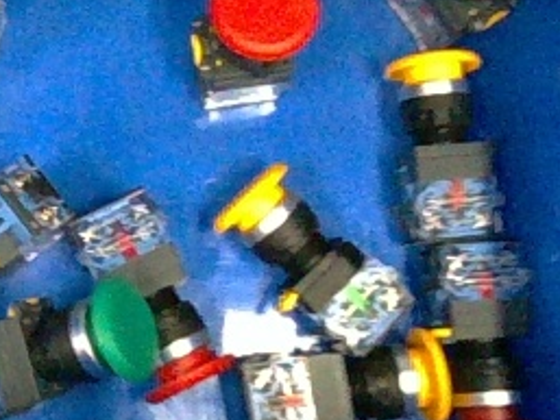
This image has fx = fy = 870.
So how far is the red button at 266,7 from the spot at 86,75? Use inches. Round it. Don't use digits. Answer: Four inches.
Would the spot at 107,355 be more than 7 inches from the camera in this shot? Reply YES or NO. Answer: YES.
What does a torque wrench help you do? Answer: It helps you tighten a bolt or nut to a specific torque.
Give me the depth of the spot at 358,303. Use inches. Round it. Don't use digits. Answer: Thirteen inches.
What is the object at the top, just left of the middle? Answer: It is a push button switch with a round red cap and a dark body.
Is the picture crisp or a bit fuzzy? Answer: A bit fuzzy and grainy.
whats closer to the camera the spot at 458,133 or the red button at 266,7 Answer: The red button at 266,7.
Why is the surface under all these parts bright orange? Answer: It isn't orange; it's blue.
